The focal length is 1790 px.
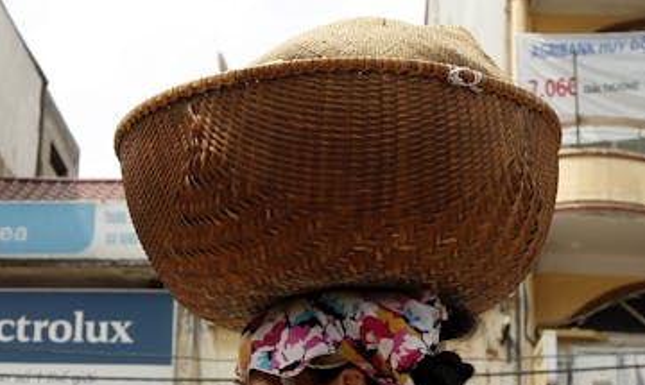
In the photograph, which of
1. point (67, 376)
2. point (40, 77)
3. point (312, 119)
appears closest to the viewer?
point (312, 119)

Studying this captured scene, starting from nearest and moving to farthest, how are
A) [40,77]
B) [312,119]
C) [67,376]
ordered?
[312,119], [67,376], [40,77]

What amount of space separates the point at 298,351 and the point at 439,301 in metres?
0.32

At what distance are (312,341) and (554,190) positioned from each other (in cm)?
60

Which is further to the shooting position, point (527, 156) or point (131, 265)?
point (131, 265)

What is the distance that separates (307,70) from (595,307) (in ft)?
52.7

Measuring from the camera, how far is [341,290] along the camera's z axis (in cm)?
357

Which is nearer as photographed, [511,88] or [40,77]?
[511,88]

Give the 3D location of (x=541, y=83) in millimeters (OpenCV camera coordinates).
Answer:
(2240, -1116, 18244)

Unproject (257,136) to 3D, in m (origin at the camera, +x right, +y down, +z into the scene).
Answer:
(-0.12, -0.11, 3.39)

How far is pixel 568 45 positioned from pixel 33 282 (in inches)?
245

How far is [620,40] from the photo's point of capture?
18.4m

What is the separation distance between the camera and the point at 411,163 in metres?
3.37

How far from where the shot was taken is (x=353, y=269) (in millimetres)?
3482

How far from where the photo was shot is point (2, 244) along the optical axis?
62.8 feet

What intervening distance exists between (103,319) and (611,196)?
217 inches

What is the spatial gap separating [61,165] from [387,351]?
27288mm

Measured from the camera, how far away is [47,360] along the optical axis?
18770 millimetres

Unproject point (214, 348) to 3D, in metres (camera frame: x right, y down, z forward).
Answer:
(-1.14, 1.64, 18.82)

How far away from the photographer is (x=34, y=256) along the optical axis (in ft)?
62.5

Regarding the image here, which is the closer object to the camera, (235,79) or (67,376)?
(235,79)

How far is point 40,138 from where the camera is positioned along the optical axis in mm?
28869

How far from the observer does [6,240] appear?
19162 millimetres
